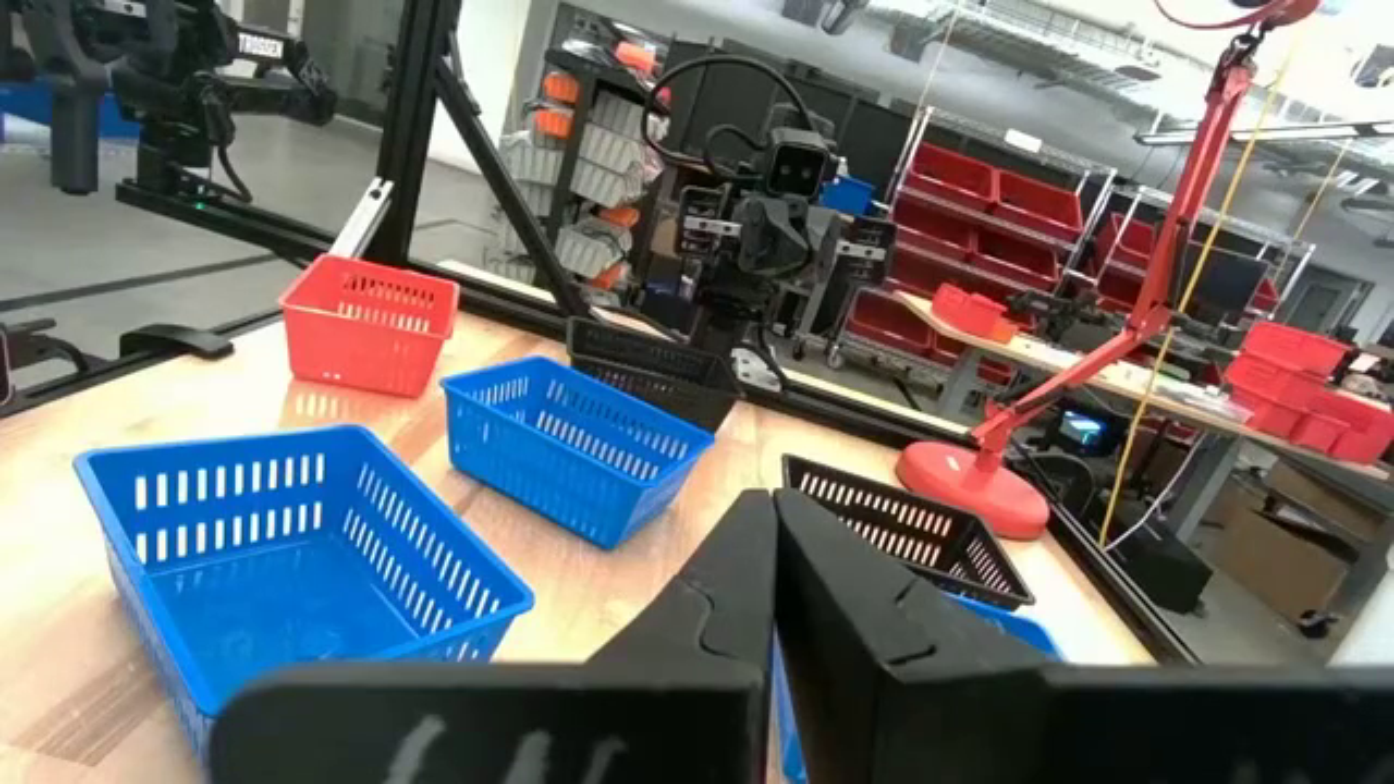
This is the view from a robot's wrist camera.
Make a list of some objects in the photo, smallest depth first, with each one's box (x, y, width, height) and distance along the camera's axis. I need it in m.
1. blue plastic basket: [76, 427, 458, 331], 0.316 m
2. blue plastic basket: [442, 357, 272, 192], 0.399 m
3. red plastic basket: [281, 255, 179, 141], 0.475 m
4. black plastic basket: [784, 455, 251, 155], 0.515 m
5. red desk lamp: [897, 0, 423, 540], 0.663 m
6. red storage bin: [1224, 353, 100, 56], 2.286 m
7. red storage bin: [1242, 320, 106, 59], 2.298 m
8. red storage bin: [1289, 412, 59, 41], 2.323 m
9. red storage bin: [1231, 388, 74, 52], 2.325 m
10. black computer monitor: [1178, 242, 90, 82], 3.518 m
11. red storage bin: [1093, 213, 64, 61], 3.689 m
12. red storage bin: [904, 144, 94, 67], 3.696 m
13. red storage bin: [991, 172, 92, 70], 3.698 m
14. red storage bin: [974, 229, 87, 61], 3.720 m

